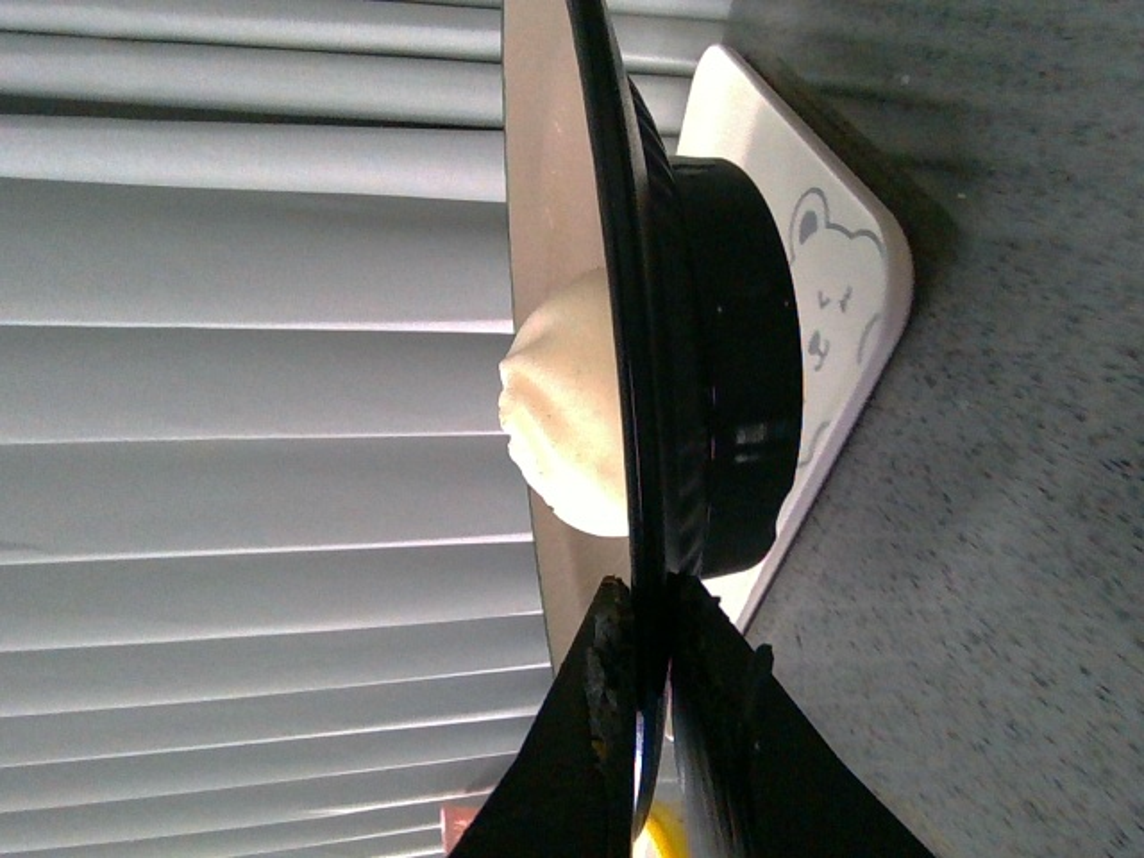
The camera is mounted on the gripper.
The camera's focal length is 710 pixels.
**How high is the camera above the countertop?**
around 6.0in

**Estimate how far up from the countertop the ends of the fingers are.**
around 5.1in

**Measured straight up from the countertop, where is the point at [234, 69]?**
around 11.0in

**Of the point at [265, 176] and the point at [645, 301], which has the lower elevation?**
the point at [645, 301]

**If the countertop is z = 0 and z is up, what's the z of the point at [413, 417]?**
around 7.5in

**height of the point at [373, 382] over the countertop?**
around 8.8in

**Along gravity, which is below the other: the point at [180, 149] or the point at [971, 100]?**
the point at [971, 100]

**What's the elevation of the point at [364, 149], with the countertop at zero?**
around 8.3in

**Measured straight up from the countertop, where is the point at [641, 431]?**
around 5.1in

